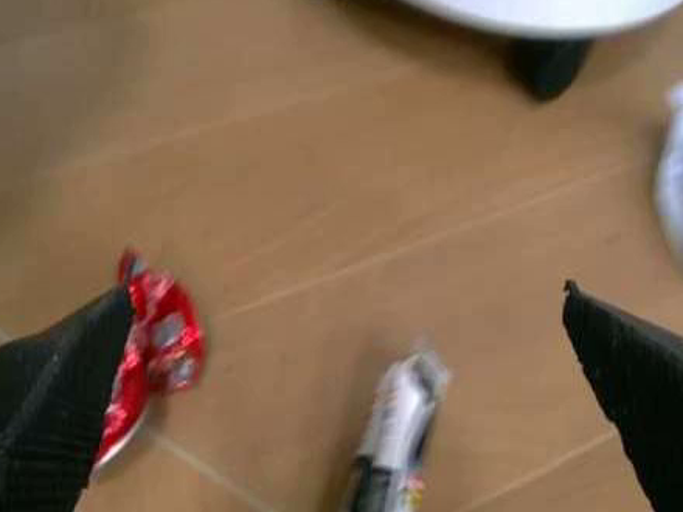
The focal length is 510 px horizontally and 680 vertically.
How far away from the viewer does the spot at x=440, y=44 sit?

About 49.5 centimetres.

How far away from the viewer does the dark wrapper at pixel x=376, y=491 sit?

About 26.1 centimetres.

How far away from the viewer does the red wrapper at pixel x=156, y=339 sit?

About 28.3 centimetres.

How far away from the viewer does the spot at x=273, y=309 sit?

About 34.8 centimetres.

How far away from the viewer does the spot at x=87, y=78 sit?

About 43.8 centimetres.

